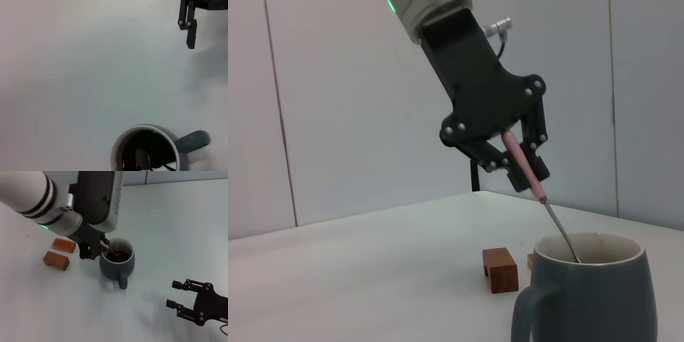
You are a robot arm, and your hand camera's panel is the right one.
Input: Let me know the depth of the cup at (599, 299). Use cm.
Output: 28.7 centimetres
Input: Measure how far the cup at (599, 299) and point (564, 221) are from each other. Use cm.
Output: 47.0 centimetres
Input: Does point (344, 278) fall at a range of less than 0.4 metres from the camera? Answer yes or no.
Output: no
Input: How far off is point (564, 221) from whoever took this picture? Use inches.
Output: 29.4 inches
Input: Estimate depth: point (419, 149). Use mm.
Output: 994 millimetres
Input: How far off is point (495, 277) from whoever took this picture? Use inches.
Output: 18.5 inches
